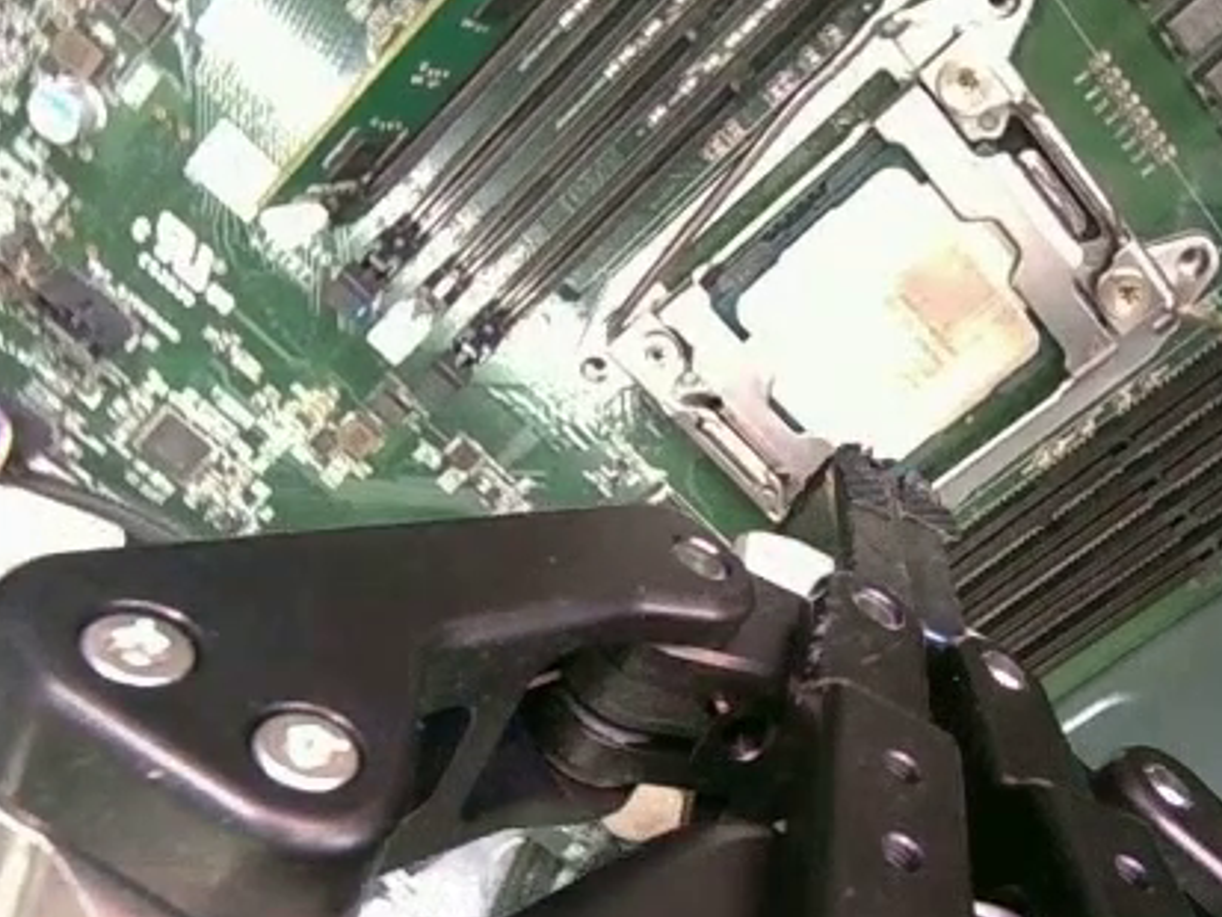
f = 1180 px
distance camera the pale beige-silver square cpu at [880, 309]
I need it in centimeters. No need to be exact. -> 20 cm.
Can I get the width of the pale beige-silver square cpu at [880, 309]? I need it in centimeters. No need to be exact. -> 5 cm.
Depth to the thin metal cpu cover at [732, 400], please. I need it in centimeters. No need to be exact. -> 21 cm.
